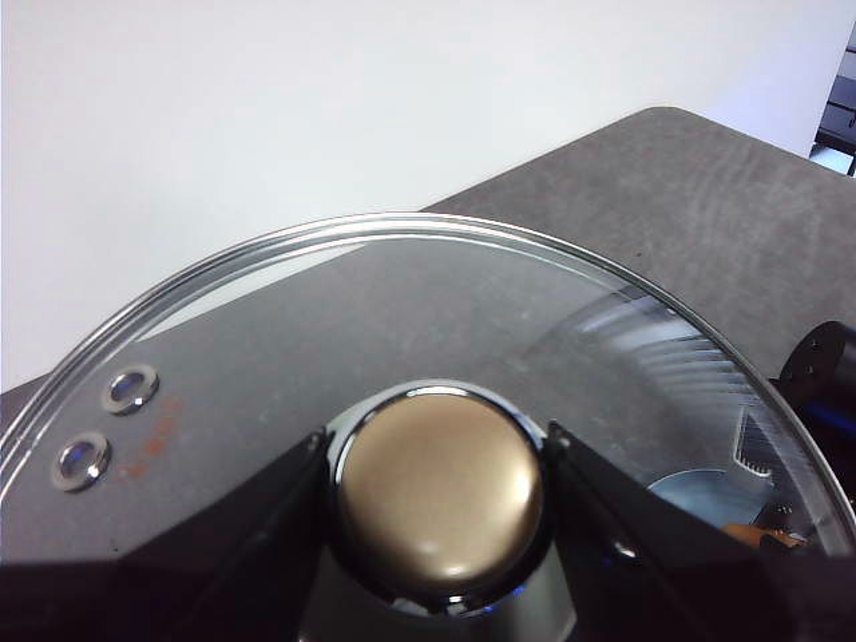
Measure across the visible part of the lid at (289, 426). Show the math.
Actual span ≈ 23.2 cm
Opposite edges: (12, 426), (800, 426)
Span in the image = 800 - 12 = 788 px
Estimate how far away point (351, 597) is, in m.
0.112
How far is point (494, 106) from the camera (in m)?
0.938
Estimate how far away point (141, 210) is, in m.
0.718
